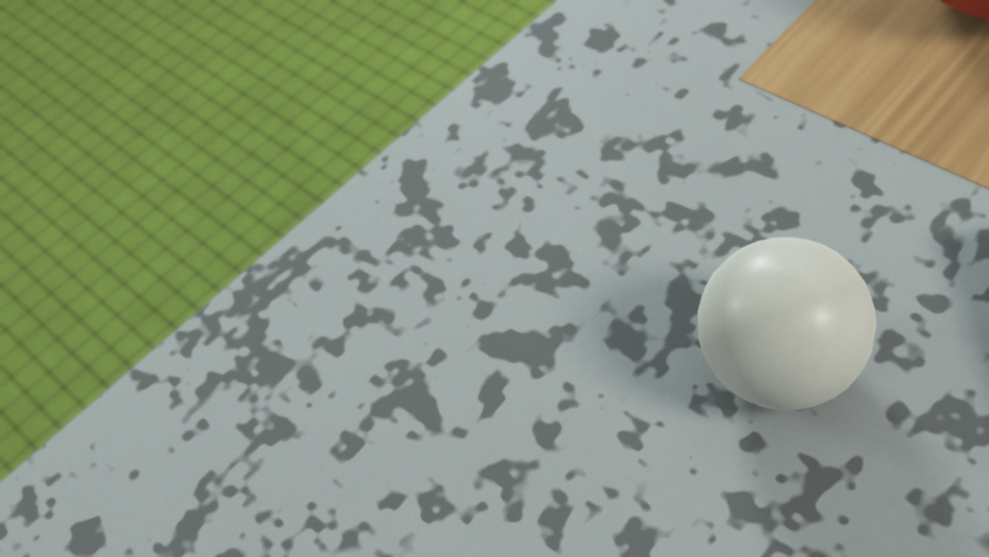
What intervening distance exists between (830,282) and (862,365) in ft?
0.071

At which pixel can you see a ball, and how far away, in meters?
[786, 323], 0.244 meters

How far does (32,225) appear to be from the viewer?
66.79 inches

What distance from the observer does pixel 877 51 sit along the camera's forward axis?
337mm

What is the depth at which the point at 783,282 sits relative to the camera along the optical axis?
9.71 inches

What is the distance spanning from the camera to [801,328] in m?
0.244

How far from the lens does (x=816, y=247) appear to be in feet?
0.837

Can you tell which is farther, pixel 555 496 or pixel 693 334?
pixel 693 334

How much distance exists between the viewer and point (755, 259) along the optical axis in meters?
0.254

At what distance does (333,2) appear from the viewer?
1.890m

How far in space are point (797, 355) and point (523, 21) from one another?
1.588 metres

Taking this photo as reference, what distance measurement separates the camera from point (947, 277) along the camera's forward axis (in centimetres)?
28.7

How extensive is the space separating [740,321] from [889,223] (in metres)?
0.075

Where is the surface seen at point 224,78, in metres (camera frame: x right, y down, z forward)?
(-0.430, -0.318, 1.821)

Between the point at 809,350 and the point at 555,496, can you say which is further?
the point at 555,496

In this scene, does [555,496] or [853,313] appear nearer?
[853,313]

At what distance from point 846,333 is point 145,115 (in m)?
1.699

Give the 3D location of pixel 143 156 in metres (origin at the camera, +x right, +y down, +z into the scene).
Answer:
(-0.536, -0.186, 1.745)
